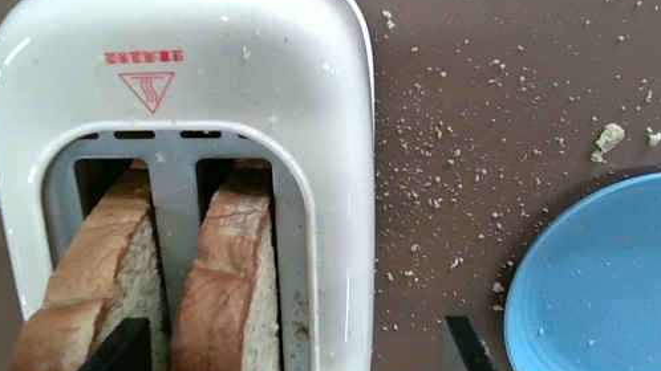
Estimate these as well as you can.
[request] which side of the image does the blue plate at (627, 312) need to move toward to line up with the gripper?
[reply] left
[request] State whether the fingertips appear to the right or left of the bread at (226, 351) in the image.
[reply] right
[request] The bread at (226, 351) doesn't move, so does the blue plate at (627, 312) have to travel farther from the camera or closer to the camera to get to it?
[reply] closer
